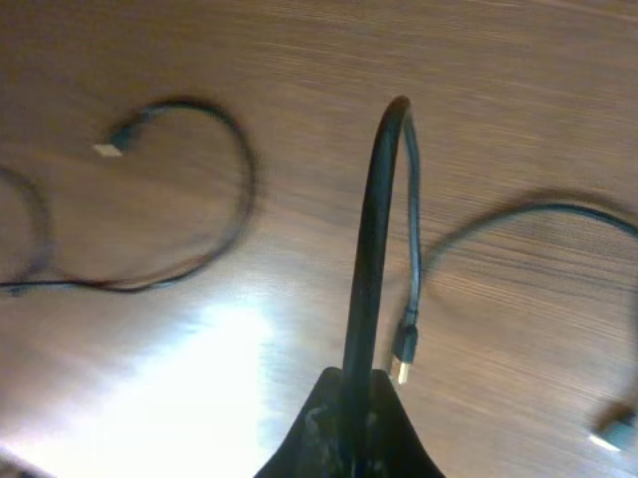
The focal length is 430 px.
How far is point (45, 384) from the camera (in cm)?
47.3
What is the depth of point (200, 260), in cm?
37.7
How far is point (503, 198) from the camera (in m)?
0.290
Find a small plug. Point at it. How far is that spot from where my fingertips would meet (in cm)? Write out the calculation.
Where the fingertips would meet: at (358, 392), depth ≈ 9.5 cm
Small plug: at (614, 436), depth ≈ 29.4 cm
Forward = object depth − fingertip depth = 29.4 − 9.5 = 19.9 cm
Right of the fingertips ≈ 17.5 cm
Down from the fingertips ≈ 10.2 cm
Distance = √(forward² + right² + down²) = √(19.9² + 17.5² + 10.2²) = 28.4 cm
